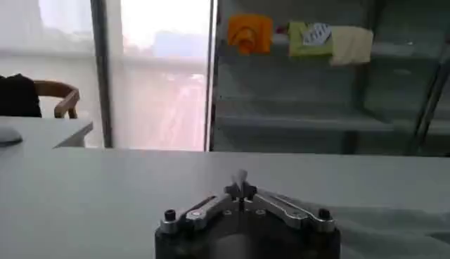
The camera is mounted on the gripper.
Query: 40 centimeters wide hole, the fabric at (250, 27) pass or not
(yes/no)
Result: Yes.
